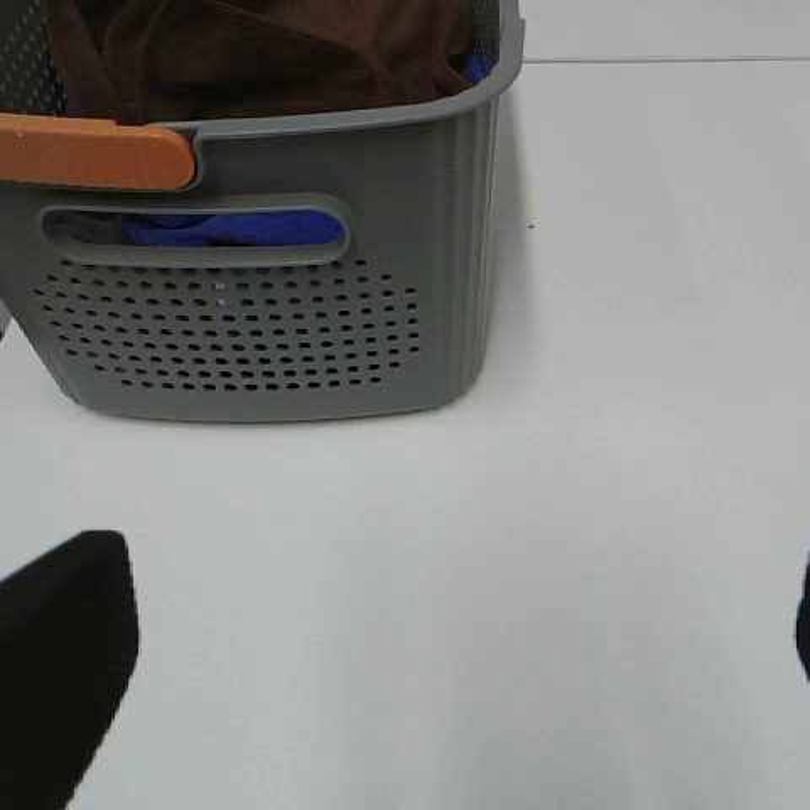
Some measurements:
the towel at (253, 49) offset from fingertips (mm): left 111, up 73, forward 384
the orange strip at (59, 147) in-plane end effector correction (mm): left 140, up 40
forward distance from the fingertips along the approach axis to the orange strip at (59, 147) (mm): 203
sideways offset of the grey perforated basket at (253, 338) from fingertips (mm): left 96
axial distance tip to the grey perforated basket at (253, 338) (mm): 267
